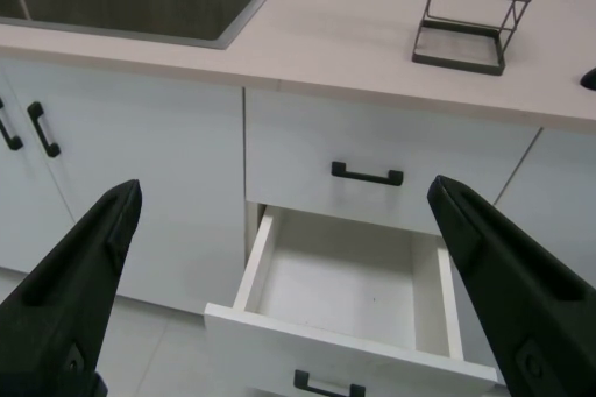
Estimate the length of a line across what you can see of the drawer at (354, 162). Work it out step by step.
True size ≈ 36.8 cm
Opposite edges: (246, 147), (505, 183)
Size in pixels = √((505 - 246)² + (183 - 147)²) = 261 px
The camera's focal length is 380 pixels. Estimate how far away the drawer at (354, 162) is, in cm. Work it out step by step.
Depth = focal length · true size / size in pixels = 380 · 36.8 / 261 = 53.6 cm
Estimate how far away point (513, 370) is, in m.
0.089
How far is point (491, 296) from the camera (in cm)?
9.8
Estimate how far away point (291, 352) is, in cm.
52.5
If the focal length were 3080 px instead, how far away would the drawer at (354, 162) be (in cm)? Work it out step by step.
Depth = focal length · true size / size in pixels = 3080 · 36.8 / 261 = 434.3 cm
